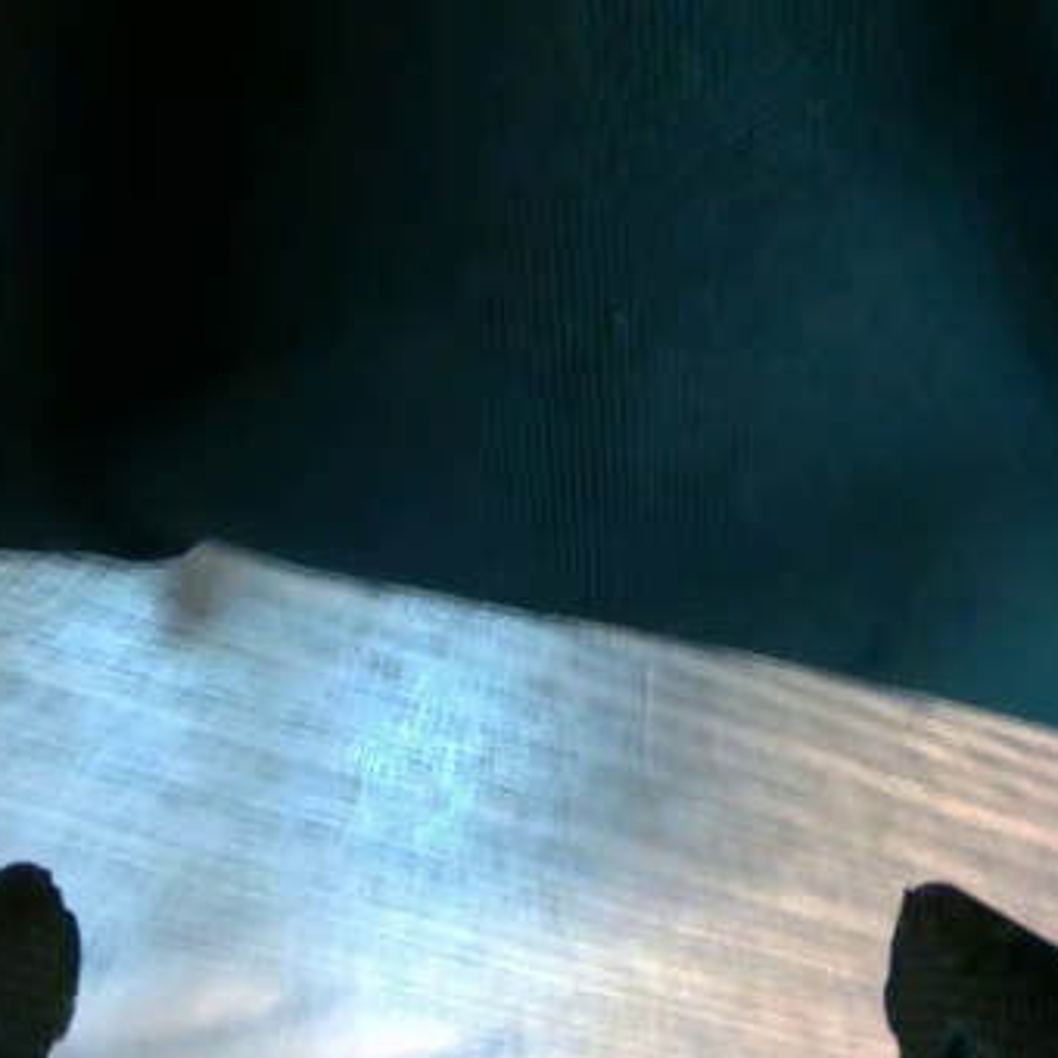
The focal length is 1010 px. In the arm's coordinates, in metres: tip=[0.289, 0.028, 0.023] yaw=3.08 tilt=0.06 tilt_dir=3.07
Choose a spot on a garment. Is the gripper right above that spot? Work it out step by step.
Garment: pixel (869, 340)
Going straight down, the gripper lands at: (458, 712)
Offset right in the picture ~ 0.043 m
Offset up in the picture ~ 0.048 m
Picture right, in the arm's axes = (cos(yaw), sin(yaw)) = (cos(3.08), sin(3.08)) = (-0.998, 0.062)
Picture up, in the arm's axes = (-sin(yaw), cos(yaw)) = (-0.062, -0.998)
Move = offset right * picture right + offset up * picture up = 0.043 * (-0.998, 0.062) + 0.048 * (-0.062, -0.998) = (-0.046, -0.045) m
New position = tip + move = (0.289, 0.028) + (-0.046, -0.045) = (0.243, -0.017) m
Length of the move = sqrt((-0.046)**2 + (-0.045)**2) = 0.064 m
Lined up (within 0.02 m)? 0.064 >= 0.02, so no
